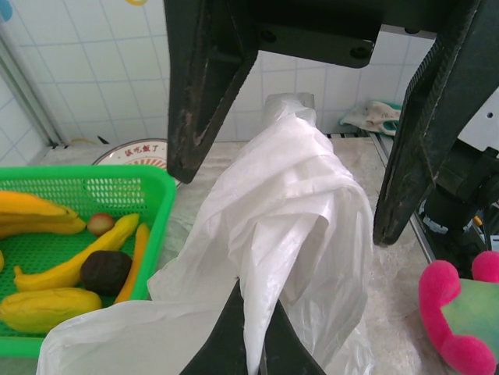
1. Compared to the plastic bag @ (283, 223), does the green basket @ (118, 191) lie to the left or the right in this wrist-camera image?
left
2. To end up at the dark purple fruit @ (104, 271), should the plastic bag @ (283, 223) be nudged left or right?
left
3. To get the green basket @ (118, 191) to the dark purple fruit @ (104, 271), which way does it have to go in the frame: down or up?
down
4. If the robot picked up the dark purple fruit @ (104, 271) and set it down at the plastic bag @ (283, 223), would the object move farther from the camera or closer to the camera?
closer
5. From where the camera sits, is the green basket @ (118, 191) farther or closer than the plastic bag @ (283, 223)?
farther
6. Which vertical direction in the image should the gripper move in to line up with the plastic bag @ (283, 223)?
up
